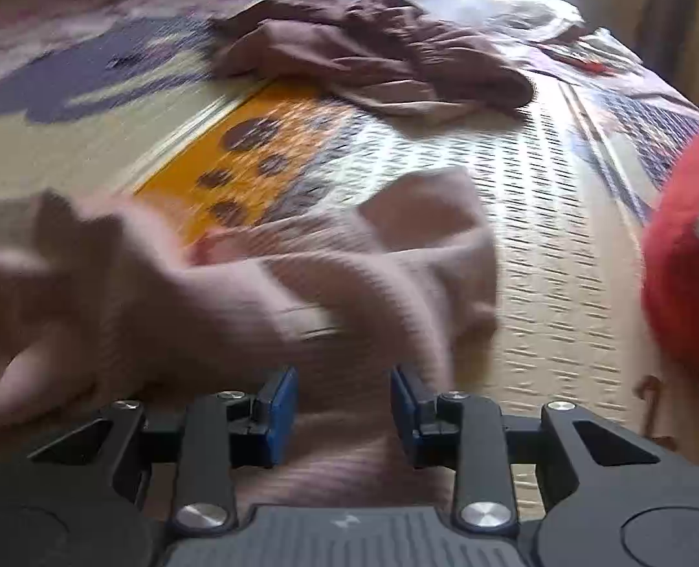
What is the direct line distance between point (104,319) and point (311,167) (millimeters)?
233 millimetres

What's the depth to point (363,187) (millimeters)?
347 millimetres

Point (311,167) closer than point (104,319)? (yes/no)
no

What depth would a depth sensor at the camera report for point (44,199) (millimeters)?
207 millimetres

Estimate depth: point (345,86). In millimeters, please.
492 millimetres

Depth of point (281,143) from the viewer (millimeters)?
392 millimetres

